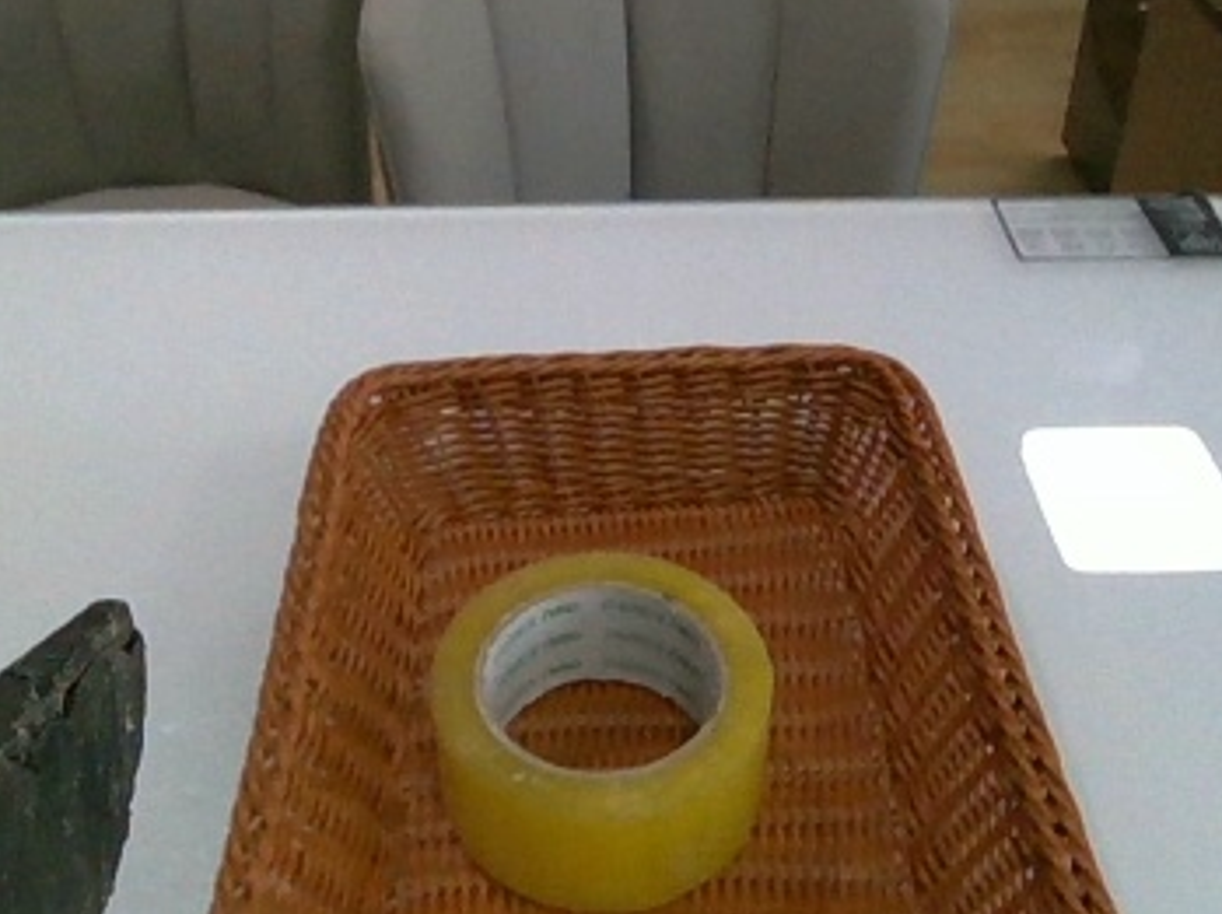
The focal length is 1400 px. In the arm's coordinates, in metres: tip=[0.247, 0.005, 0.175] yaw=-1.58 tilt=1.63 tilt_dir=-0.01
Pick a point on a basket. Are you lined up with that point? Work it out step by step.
Basket: at (299, 884)
Where the gripper would land if lowered vertically: below the image
Gap right in the image ≈ -0.106 m
Gap up in the image ≈ 0.207 m
Image right, in the arm's axes = (cos(yaw), sin(yaw)) = (cos(-1.58), sin(-1.58)) = (-0.009, -1.000)
Image up, in the arm's axes = (-sin(yaw), cos(yaw)) = (1.000, -0.009)
Move = gap right × image right + gap up × image up = -0.106 × (-0.009, -1.000) + 0.207 × (1.000, -0.009) = (0.208, 0.104) m
Target = tip + move = (0.247, 0.005) + (0.208, 0.104) = (0.455, 0.109) m
Distance to move = √(0.208² + 0.104²) = 0.233 m
Lined up (within 0.02 m)? 0.233 ≥ 0.02, so no
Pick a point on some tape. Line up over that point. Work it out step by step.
Tape: at (600, 726)
Where the gripper would land if lowered vertically: below the image
Gap right in the image ≈ -0.021 m
Gap up in the image ≈ 0.298 m
Image right, in the arm's axes = (cos(yaw), sin(yaw)) = (cos(-1.58), sin(-1.58)) = (-0.009, -1.000)
Image up, in the arm's axes = (-sin(yaw), cos(yaw)) = (1.000, -0.009)
Move = gap right × image right + gap up × image up = -0.021 × (-0.009, -1.000) + 0.298 × (1.000, -0.009) = (0.298, 0.018) m
Target = tip + move = (0.247, 0.005) + (0.298, 0.018) = (0.545, 0.023) m
Distance to move = √(0.298² + 0.018²) = 0.299 m
Lined up before moving (within 0.02 m)? 0.299 ≥ 0.02, so no
